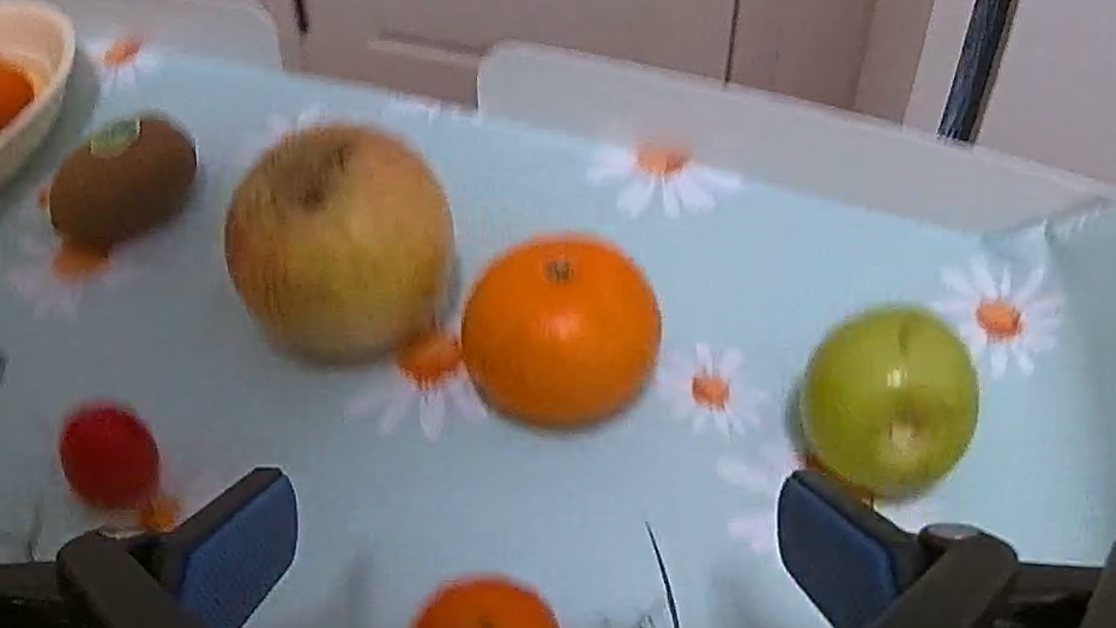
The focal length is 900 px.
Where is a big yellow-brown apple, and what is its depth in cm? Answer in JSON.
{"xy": [341, 242], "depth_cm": 24.8}
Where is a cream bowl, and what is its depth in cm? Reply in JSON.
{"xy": [47, 44], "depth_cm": 40.6}
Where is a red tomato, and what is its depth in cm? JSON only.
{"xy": [109, 454], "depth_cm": 22.8}
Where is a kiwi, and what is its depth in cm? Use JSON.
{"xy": [121, 176], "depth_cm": 31.4}
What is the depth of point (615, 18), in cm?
131.1
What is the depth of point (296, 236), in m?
0.250
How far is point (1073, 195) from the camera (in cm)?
29.3
